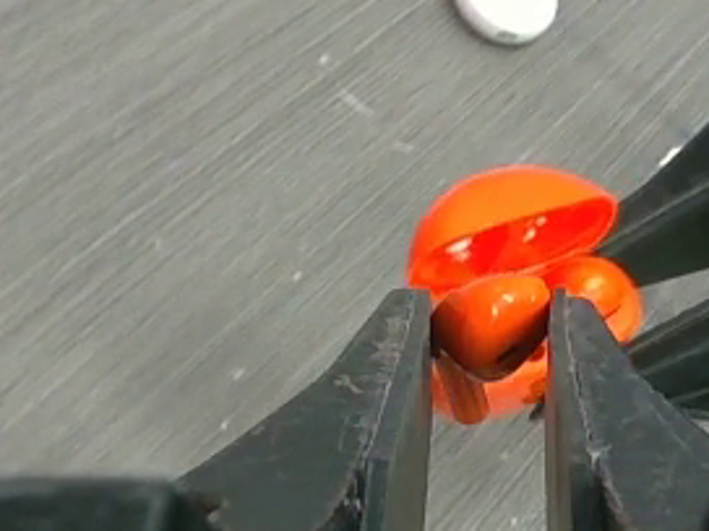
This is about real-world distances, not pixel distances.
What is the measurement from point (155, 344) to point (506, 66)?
8.13 inches

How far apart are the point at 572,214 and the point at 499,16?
0.276 metres

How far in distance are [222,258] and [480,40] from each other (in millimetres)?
168

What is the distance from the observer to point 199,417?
1.163 feet

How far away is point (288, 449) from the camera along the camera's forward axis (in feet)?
0.295

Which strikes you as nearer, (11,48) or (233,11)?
(11,48)

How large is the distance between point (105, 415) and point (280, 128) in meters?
0.132

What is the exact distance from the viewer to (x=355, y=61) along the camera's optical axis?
0.438 m

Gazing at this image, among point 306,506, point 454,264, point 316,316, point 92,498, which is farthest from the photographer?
point 316,316

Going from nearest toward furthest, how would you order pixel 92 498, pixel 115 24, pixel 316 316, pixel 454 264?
pixel 92 498
pixel 454 264
pixel 316 316
pixel 115 24

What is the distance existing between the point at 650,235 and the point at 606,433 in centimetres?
13.5

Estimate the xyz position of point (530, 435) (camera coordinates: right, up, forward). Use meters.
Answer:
(0.067, -0.064, 0.384)

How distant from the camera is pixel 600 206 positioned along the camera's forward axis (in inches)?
7.89

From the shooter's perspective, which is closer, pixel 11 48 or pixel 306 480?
pixel 306 480

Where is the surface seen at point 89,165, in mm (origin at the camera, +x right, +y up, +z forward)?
(-95, 37, 384)

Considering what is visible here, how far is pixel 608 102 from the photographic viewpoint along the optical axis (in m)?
0.470

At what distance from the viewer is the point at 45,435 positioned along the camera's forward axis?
339mm

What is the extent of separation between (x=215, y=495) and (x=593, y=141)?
404 mm

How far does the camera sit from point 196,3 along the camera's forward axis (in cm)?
42.8

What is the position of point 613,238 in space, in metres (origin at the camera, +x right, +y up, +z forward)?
(0.056, 0.006, 0.215)

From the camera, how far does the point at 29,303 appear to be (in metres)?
0.357

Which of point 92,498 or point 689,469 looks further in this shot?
point 689,469

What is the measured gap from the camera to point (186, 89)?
40.9 centimetres
